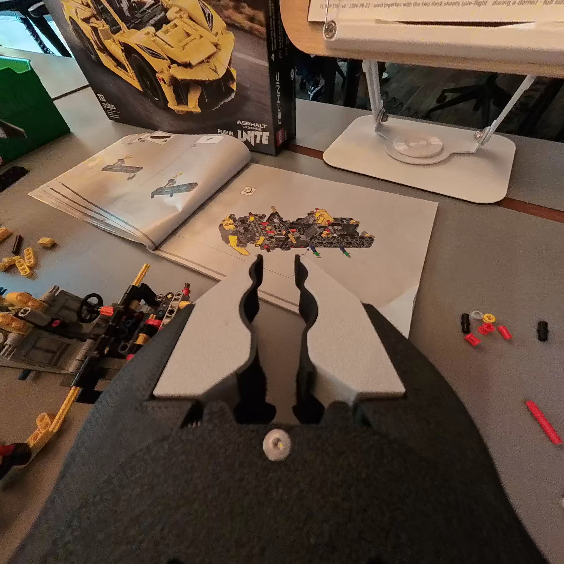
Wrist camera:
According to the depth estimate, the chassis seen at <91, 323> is 17.8 cm from the camera.
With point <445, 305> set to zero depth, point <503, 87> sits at 150.3 cm.
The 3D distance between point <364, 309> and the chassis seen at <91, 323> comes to 19.6 cm.
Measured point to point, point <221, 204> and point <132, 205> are 11.3 cm apart.
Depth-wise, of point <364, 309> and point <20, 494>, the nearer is point <364, 309>.
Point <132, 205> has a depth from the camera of 30.0 cm.
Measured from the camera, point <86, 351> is 17.6 cm away.
